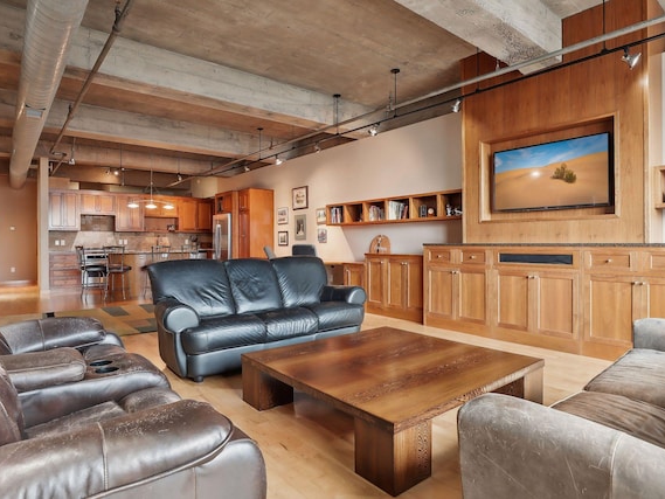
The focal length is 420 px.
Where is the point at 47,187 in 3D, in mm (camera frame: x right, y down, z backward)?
(-6326, -1373, -9509)

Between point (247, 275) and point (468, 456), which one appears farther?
point (247, 275)

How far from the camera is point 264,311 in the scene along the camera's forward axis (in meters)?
4.10

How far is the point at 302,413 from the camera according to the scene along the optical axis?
2.72 metres

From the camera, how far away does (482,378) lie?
7.28ft

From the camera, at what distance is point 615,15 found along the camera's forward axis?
13.0 feet

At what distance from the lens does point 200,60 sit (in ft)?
17.9

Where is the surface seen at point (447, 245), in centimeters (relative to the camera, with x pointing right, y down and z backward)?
(144, -4, -524)

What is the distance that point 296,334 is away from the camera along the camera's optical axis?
3.75 m

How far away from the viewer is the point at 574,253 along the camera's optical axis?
4124 millimetres

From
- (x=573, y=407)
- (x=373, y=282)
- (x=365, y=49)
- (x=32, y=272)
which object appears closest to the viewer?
(x=573, y=407)

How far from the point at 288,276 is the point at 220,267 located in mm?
744

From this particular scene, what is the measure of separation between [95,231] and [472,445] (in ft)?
40.9

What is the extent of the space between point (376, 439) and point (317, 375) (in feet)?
1.81

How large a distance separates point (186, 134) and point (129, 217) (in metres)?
4.66

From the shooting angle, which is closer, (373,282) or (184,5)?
(184,5)

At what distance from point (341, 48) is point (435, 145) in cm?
191

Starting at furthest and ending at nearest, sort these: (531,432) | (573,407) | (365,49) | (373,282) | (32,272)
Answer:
(32,272)
(373,282)
(365,49)
(573,407)
(531,432)

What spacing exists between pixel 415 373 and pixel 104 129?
718cm

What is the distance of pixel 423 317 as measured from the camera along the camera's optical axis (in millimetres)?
5641

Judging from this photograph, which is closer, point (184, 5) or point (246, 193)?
point (184, 5)

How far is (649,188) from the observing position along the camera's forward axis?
12.5ft

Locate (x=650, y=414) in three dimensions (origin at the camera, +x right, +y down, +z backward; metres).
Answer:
(1.19, 0.62, -1.54)
